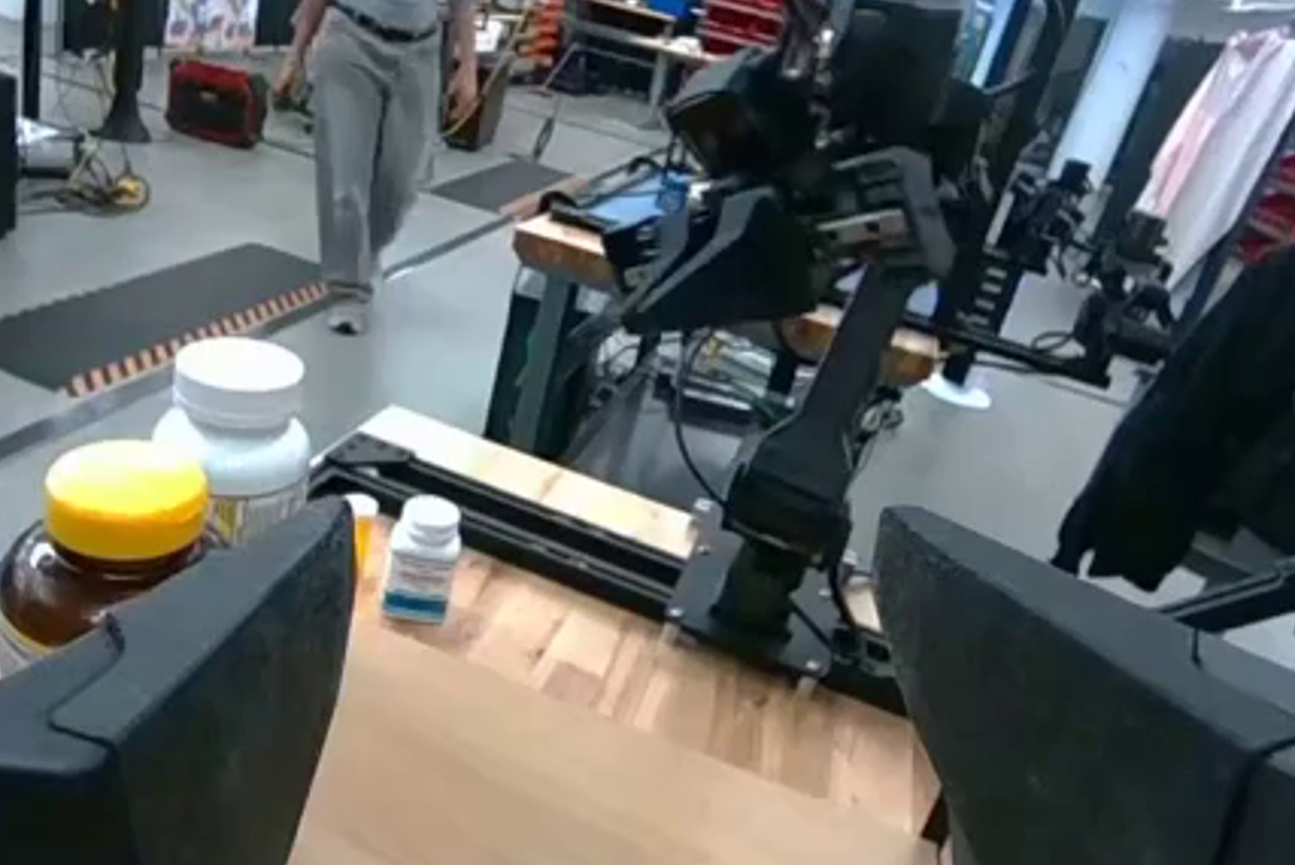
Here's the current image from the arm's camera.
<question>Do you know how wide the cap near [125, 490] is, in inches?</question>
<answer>1.8 inches</answer>
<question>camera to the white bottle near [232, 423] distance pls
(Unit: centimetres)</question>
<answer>39.1 centimetres</answer>
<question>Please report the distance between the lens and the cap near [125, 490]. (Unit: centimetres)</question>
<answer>29.9 centimetres</answer>
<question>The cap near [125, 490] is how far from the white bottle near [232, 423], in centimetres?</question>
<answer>9.3 centimetres</answer>
